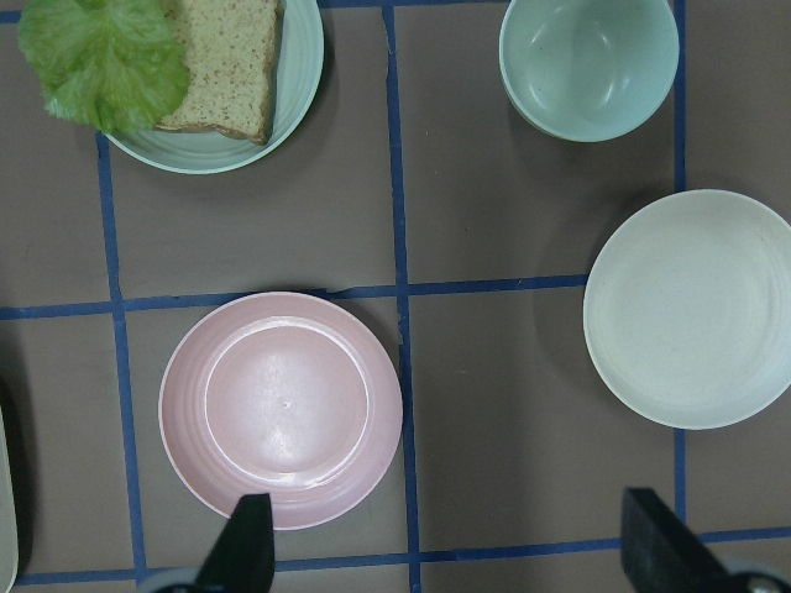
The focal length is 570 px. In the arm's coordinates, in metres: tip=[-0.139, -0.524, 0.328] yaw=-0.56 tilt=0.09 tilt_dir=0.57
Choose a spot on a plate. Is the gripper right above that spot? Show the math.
Plate: at (687, 305)
Spot straight below the gripper: (402, 350)
Error right in the picture ≈ 0.248 m
Error up in the picture ≈ 0.034 m
Picture right, in the arm's axes = (cos(yaw), sin(yaw)) = (cos(-0.56), sin(-0.56)) = (0.847, -0.531)
Picture up, in the arm's axes = (-sin(yaw), cos(yaw)) = (0.531, 0.847)
Move = error right * picture right + error up * picture up = 0.248 * (0.847, -0.531) + 0.034 * (0.531, 0.847) = (0.228, -0.103) m
Target = tip + move = (-0.139, -0.524) + (0.228, -0.103) = (0.089, -0.627) m
Length of the move = sqrt(0.228^2 + (-0.103)^2) = 0.250 m
Lined up (within 0.02 m)? 0.250 >= 0.02, so no
